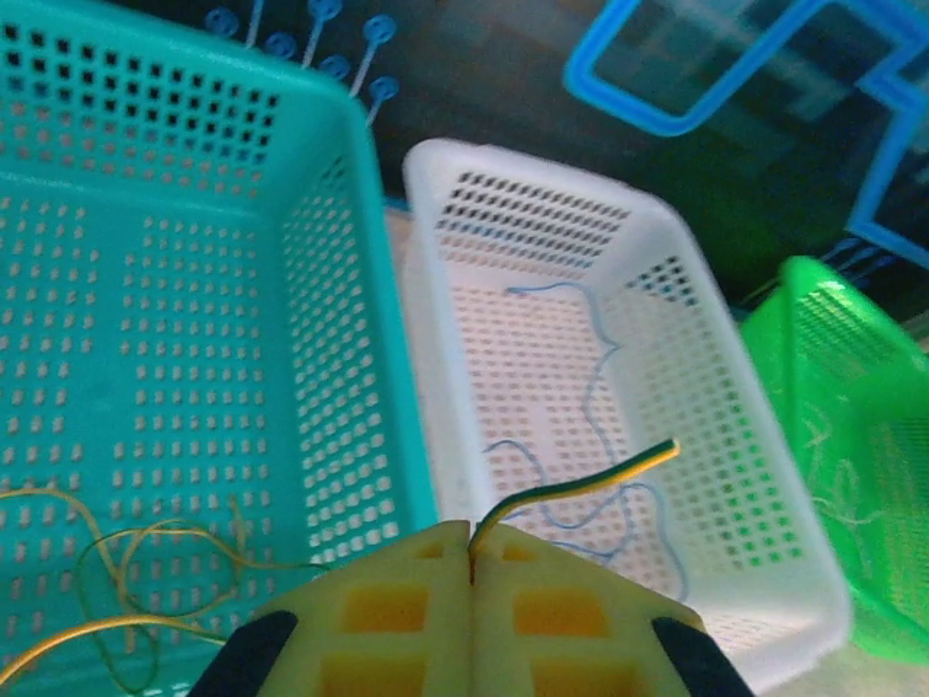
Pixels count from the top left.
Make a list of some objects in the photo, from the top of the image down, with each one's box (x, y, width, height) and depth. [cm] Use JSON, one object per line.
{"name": "teal plastic basket", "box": [0, 0, 435, 664], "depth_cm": 34.4}
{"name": "white plastic basket", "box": [401, 141, 450, 550], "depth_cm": 50.4}
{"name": "green plastic basket", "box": [742, 258, 187, 404], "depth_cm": 67.7}

